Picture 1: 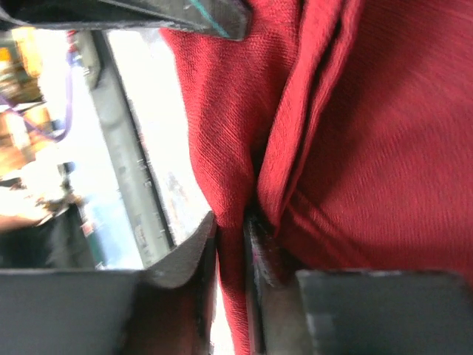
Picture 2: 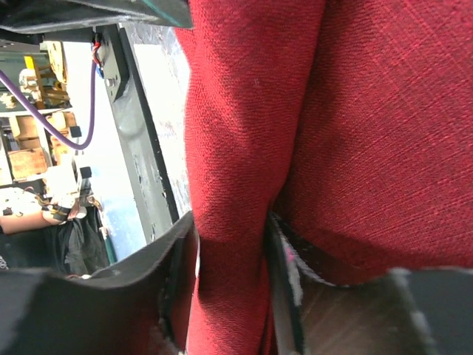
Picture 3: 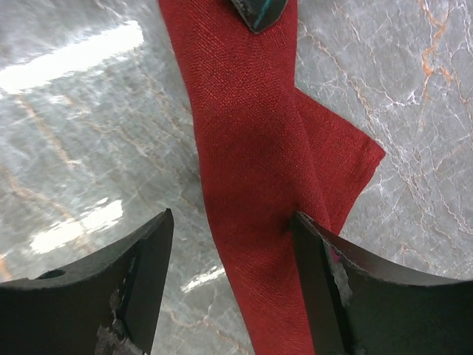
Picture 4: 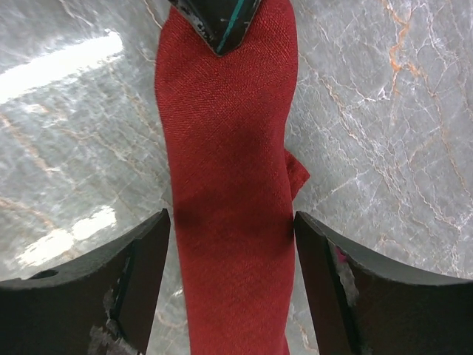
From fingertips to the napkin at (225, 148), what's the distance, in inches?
roughly 1.4 inches
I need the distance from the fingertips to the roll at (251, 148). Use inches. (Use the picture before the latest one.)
The fingertips are 1.5 inches from the roll at (251, 148).
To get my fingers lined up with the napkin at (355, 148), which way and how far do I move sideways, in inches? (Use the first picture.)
Best guess: 1.7 inches to the right.
